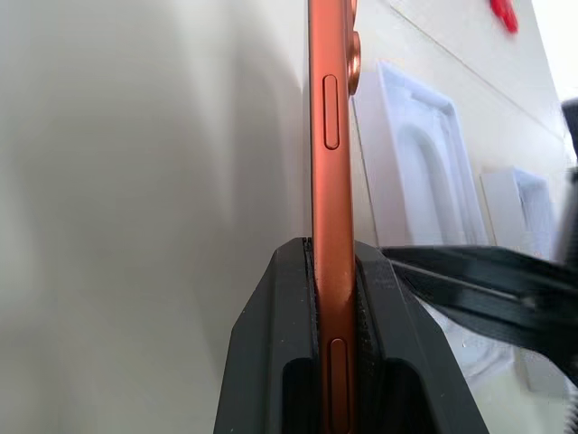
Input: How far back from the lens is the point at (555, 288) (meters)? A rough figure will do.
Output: 0.12 m
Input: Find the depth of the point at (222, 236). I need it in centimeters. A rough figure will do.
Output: 12 cm
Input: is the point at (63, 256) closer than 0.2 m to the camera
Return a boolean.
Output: true
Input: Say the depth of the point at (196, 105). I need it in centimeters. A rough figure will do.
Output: 13 cm
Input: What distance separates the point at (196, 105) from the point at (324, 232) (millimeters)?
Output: 81 mm
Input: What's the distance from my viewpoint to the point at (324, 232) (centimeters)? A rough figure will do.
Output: 7 cm
